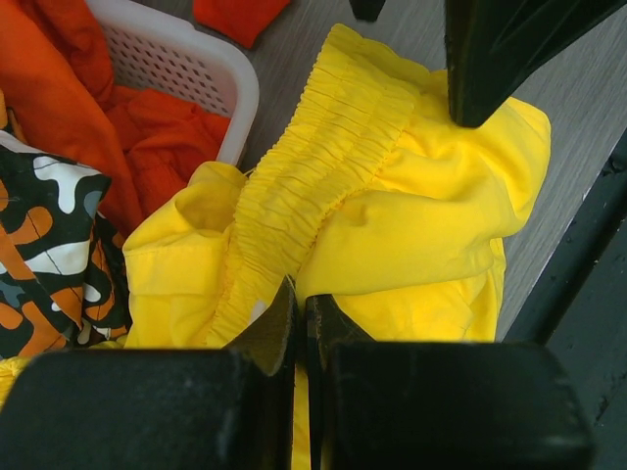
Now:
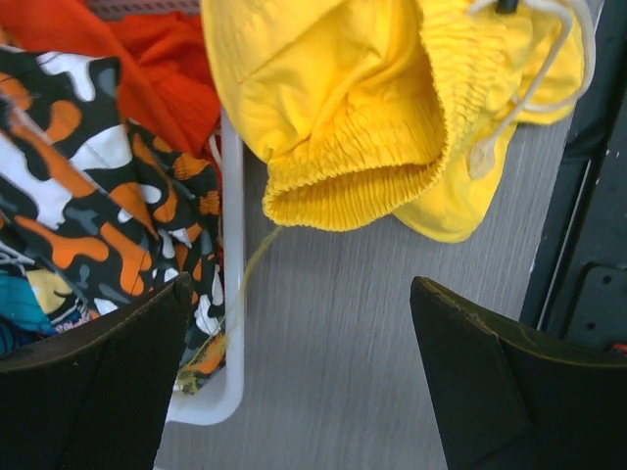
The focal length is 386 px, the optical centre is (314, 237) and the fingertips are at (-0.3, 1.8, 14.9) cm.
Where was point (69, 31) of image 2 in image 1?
[71, 120]
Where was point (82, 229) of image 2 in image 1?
[2, 297]
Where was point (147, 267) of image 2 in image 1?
[57, 351]
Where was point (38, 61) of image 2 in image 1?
[31, 165]
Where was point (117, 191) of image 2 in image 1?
[58, 294]
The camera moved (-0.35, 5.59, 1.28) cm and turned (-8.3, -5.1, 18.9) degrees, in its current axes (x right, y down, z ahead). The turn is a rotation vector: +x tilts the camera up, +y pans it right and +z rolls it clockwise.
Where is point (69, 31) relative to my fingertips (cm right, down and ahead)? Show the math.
In image 1: (71, 120)
Lens distortion: small
With the camera's turn undone = (71, 120) rotated by (8.3, 5.1, -18.9) degrees = (75, 146)
Parallax in y = 146 − 31 = 115 px
Pixels from centre = 146 − 237 = -91 px
Depth = (focal length × move down − pixels from centre × move ahead) / parallax = (386 × 5.59 − (-91) × 1.28) / 115 = (2157.74 − (-116.48)) / 115 = 2274.22 / 115 = 19.8 cm
Right of the camera ≈ -12.8 cm
Down from the camera ≈ -10.7 cm
Offset = (right, down, depth) − fingertips = (-12.8, -10.7, 19.8) − (-0.3, 1.8, 14.9) = (-12.5, -12.5, 4.9) cm
Between the fingers? no
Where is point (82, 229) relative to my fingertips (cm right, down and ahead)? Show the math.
In image 1: (2, 297)
Lens distortion: small
With the camera's turn undone = (2, 297) rotated by (8.3, 5.1, -18.9) degrees = (86, 323)
Parallax in y = 323 − 229 = 94 px
Pixels from centre = 323 − 237 = 86 px
Depth = (focal length × move down − pixels from centre × move ahead) / parallax = (386 × 5.59 − 86 × 1.28) / 94 = (2157.74 − 110.08) / 94 = 2047.66 / 94 = 21.8 cm
Right of the camera = (x − centre x) × depth / focal length = (82 − 314) × 21.8 / 386 = -13.1 cm
Down from the camera = (y − centre y) × depth / focal length = (229 − 237) × 21.8 / 386 = -0.5 cm
Offset = (right, down, depth) − fingertips = (-13.1, -0.5, 21.8) − (-0.3, 1.8, 14.9) = (-12.8, -2.3, 6.9) cm
Between the fingers? no
